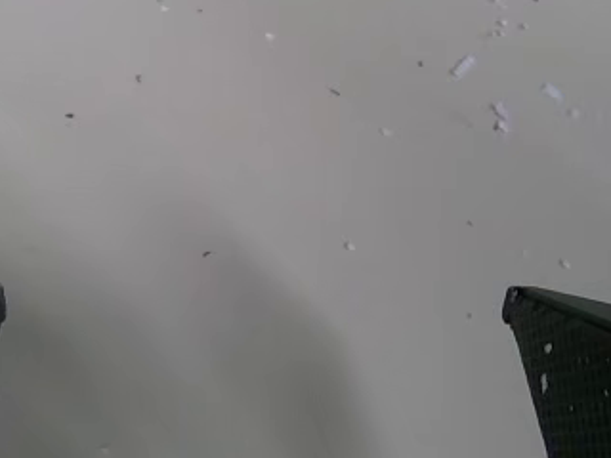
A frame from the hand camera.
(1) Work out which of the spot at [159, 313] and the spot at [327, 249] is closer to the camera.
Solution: the spot at [159, 313]
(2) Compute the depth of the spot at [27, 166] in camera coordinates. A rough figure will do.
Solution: 0.15 m
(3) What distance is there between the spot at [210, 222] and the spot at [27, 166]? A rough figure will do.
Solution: 0.04 m
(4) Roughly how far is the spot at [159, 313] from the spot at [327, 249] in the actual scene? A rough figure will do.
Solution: 0.04 m
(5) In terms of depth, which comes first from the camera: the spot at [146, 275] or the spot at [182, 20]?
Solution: the spot at [146, 275]
